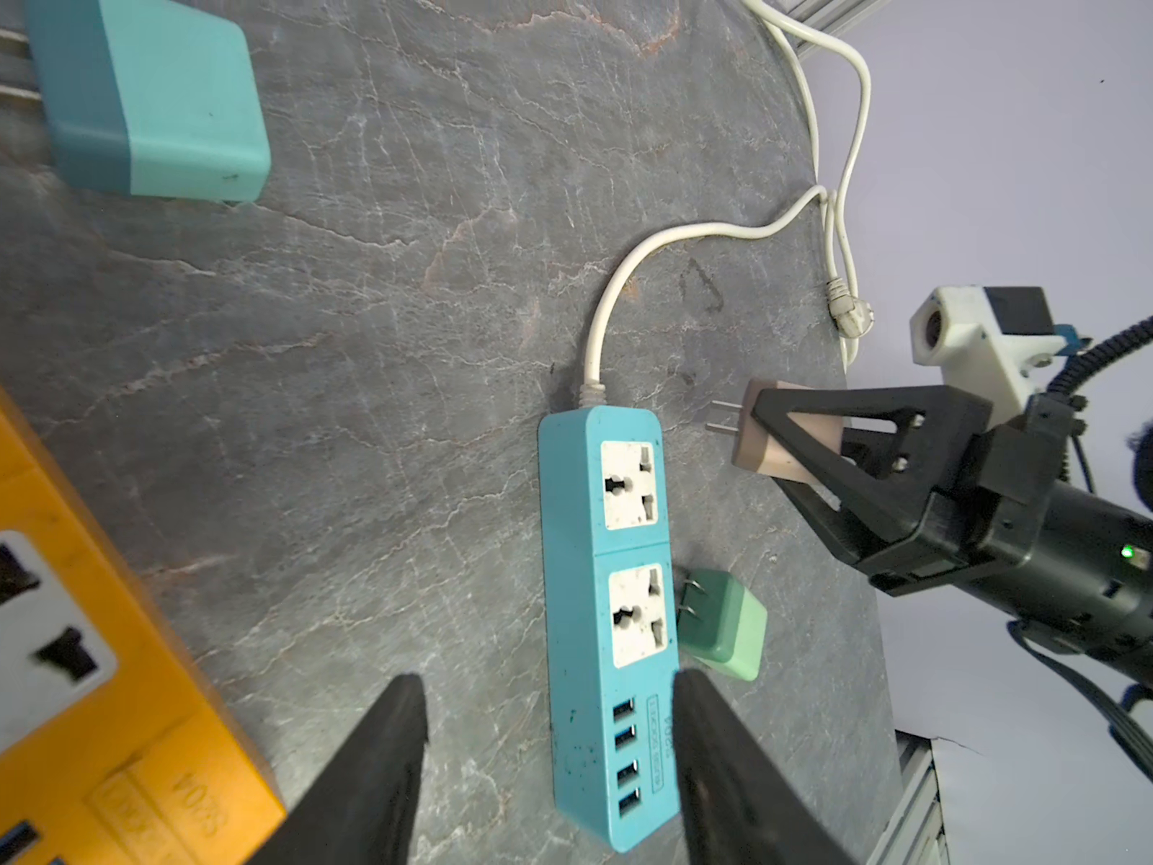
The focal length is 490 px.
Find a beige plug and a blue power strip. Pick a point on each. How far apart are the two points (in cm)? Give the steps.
Beige plug: at (759, 455), depth ≈ 24.1 cm
Blue power strip: at (605, 527), depth ≈ 19.4 cm
Difference across the image ≈ 8.6 cm
Depth difference = 24.1 - 19.4 = 4.7 cm
Straight-line distance = √(difference across the image² + depth difference²) = √(8.6² + 4.7²) = 9.8 cm
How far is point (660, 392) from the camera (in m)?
0.278
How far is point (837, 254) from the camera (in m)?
0.473
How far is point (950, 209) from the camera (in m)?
0.451
